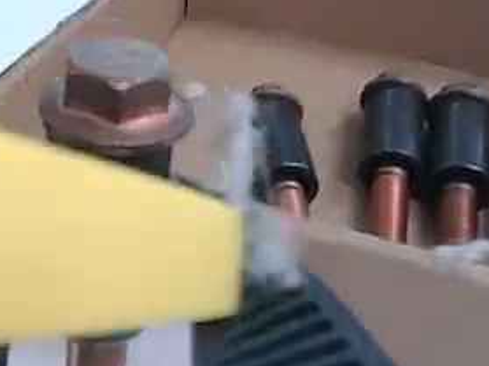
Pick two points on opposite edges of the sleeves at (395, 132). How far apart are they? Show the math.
True size ≈ 1.7 cm
Edges: (364, 134), (425, 132)
Size in the image = √((425 − 364)² + (134 − 132)²) = 61 px
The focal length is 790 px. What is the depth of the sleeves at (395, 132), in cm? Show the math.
Depth = focal length × true size / size in the image = 790 × 1.7 / 61 = 22.0 cm
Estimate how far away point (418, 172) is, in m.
0.216
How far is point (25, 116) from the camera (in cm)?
21.9
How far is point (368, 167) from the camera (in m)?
0.223
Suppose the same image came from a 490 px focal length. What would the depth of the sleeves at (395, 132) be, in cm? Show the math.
Depth = focal length × true size / size in the image = 490 × 1.7 / 61 = 13.7 cm
